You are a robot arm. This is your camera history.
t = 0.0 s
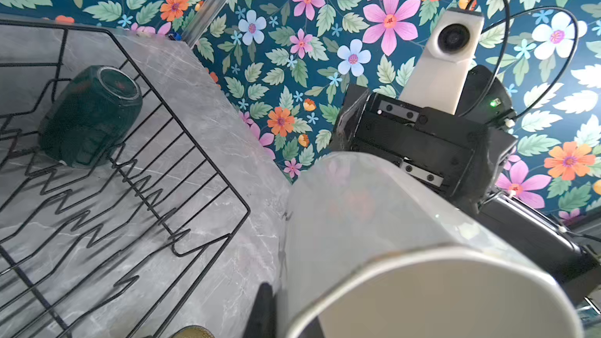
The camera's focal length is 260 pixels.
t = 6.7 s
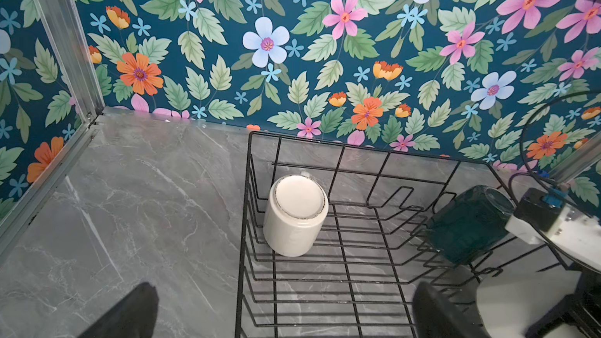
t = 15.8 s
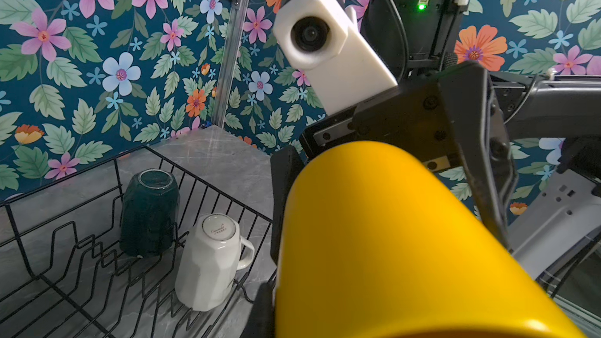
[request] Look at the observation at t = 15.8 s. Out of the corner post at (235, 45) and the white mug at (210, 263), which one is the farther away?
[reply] the corner post
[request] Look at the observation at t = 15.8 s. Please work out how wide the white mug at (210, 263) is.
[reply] 3.3 inches
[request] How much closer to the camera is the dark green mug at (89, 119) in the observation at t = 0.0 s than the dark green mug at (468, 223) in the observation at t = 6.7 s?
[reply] 3.8 inches
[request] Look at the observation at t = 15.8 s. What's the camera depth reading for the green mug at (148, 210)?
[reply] 14.9 inches
